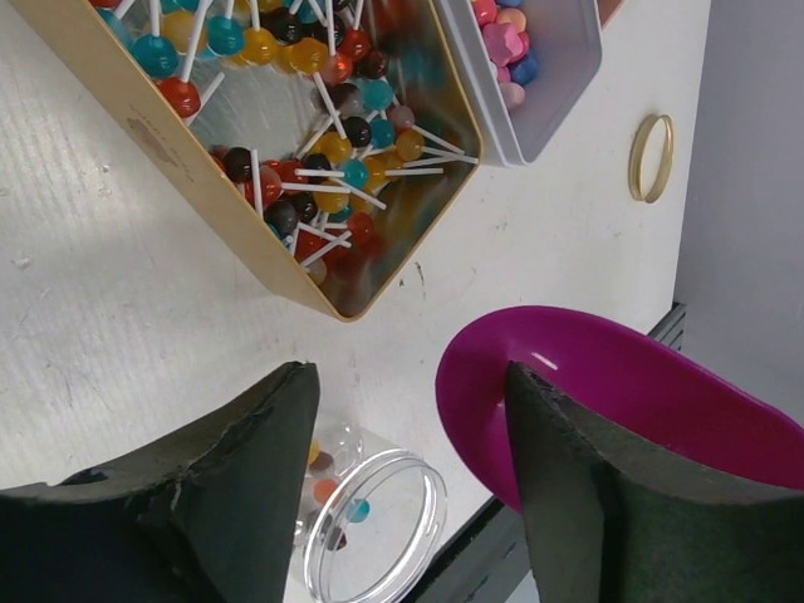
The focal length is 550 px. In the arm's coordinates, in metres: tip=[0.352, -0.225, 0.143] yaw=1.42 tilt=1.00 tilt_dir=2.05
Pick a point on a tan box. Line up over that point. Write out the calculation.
Tan box: pixel (392, 25)
Where the gripper would land: (408, 374)
Gap right in the picture ≈ 0.103 m (as if seen from straight overhead; perspective puts the point's pixel left of the landing spot)
Gap up in the picture ≈ 0.103 m
Picture right, in the arm's axes = (cos(yaw), sin(yaw)) = (cos(1.42), sin(1.42)) = (0.150, 0.989)
Picture up, in the arm's axes = (-sin(yaw), cos(yaw)) = (-0.989, 0.150)
Move = gap right × picture right + gap up × picture up = 0.103 × (0.150, 0.989) + 0.103 × (-0.989, 0.150) = (-0.086, 0.117) m
Goal = tip + move = (0.352, -0.225) + (-0.086, 0.117) = (0.266, -0.108) m
Distance to move = √((-0.086)² + 0.117²) = 0.145 m
Lined up before moving (within 0.02 m)? 0.145 ≥ 0.02, so no
